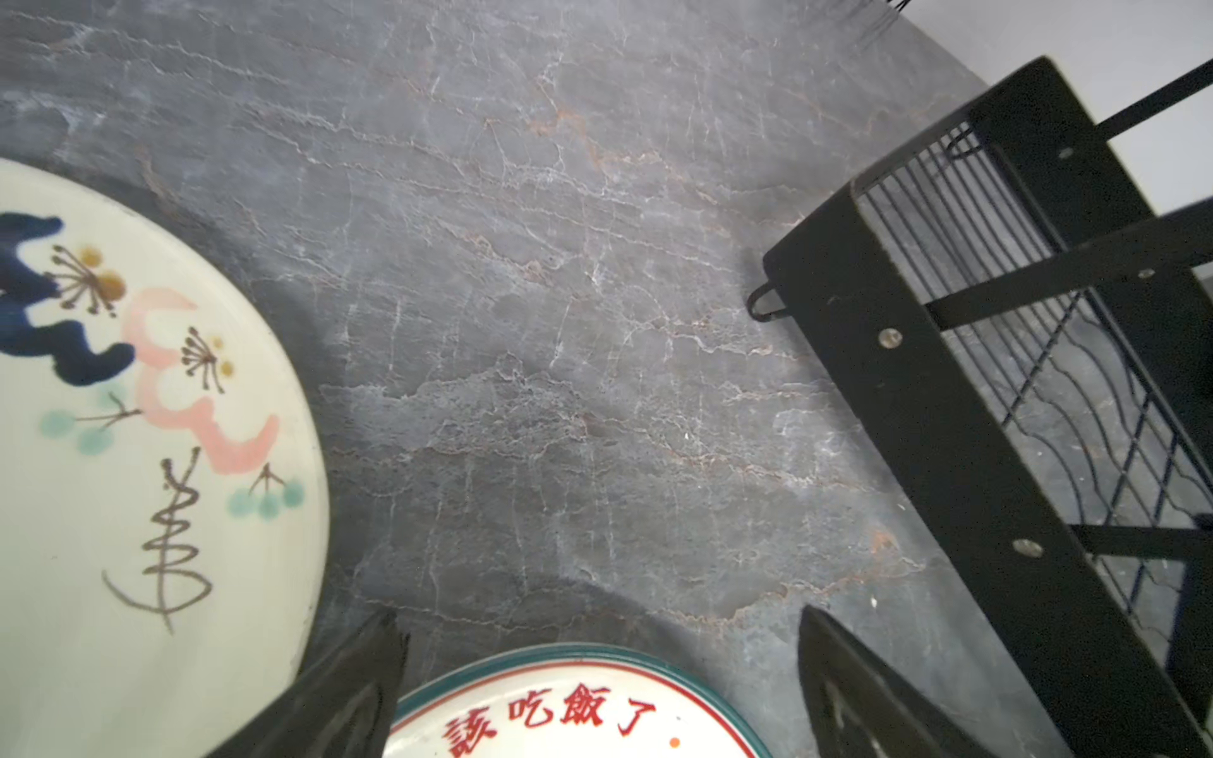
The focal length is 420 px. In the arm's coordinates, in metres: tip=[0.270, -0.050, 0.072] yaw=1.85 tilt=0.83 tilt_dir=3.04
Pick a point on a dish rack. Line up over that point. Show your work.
Dish rack: pixel (1000, 306)
Going straight down, the gripper lands at: (533, 581)
Gap right in the picture ~ 0.135 m
Gap up in the picture ~ 0.086 m
Picture right, in the arm's axes = (cos(yaw), sin(yaw)) = (cos(1.85), sin(1.85)) = (-0.276, 0.961)
Picture up, in the arm's axes = (-sin(yaw), cos(yaw)) = (-0.961, -0.276)
Move = gap right * picture right + gap up * picture up = 0.135 * (-0.276, 0.961) + 0.086 * (-0.961, -0.276) = (-0.120, 0.106) m
New position = tip + move = (0.270, -0.050) + (-0.120, 0.106) = (0.150, 0.056) m
Distance to move = sqrt((-0.120)**2 + 0.106**2) = 0.160 m
Already lined up (within 0.02 m)? 0.160 >= 0.02, so no
